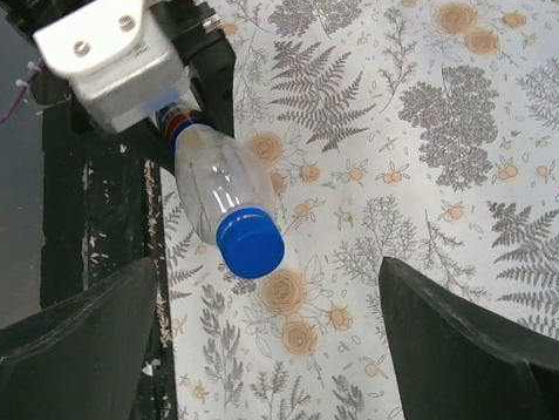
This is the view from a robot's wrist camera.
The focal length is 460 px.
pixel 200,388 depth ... 392 millimetres.
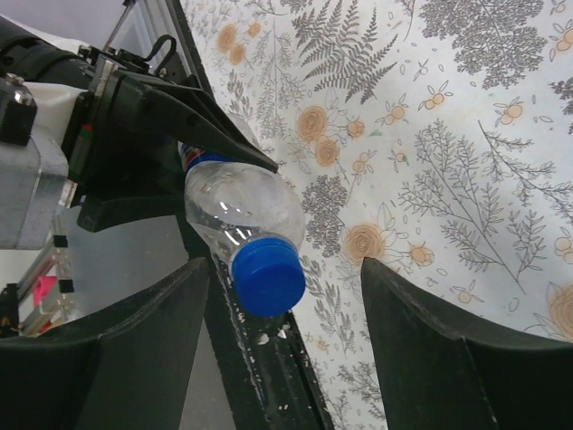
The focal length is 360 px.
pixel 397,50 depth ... 337 millimetres.
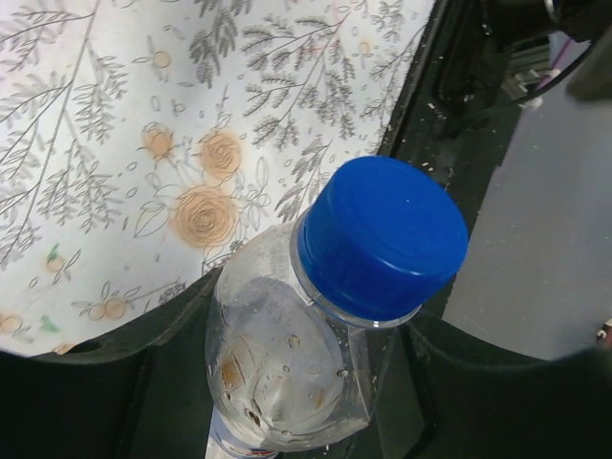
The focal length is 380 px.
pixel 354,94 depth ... 283 millimetres.
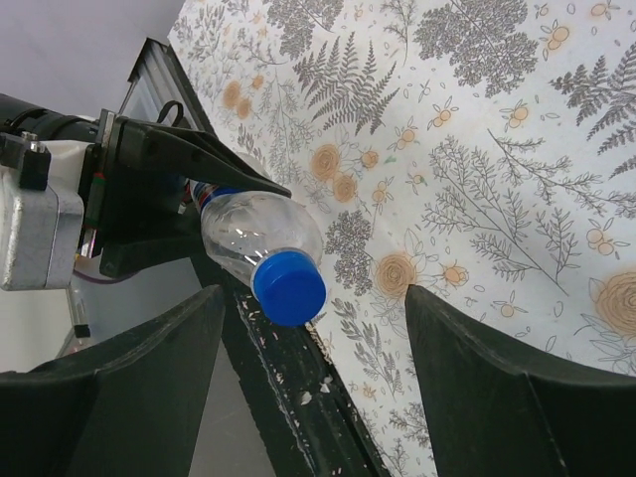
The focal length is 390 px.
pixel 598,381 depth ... 61 millimetres.
